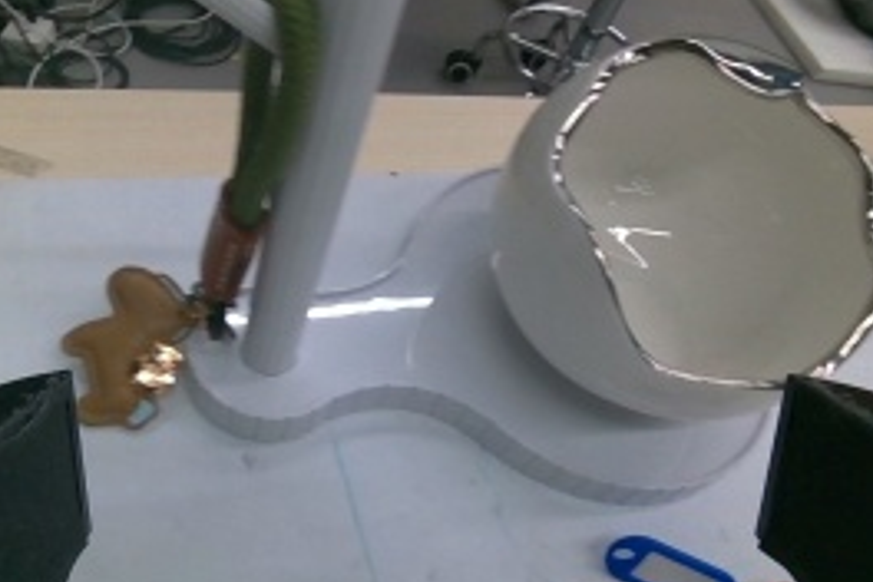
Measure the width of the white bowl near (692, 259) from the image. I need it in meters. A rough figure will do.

~0.13 m

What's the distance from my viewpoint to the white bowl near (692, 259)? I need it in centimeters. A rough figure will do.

~30 cm

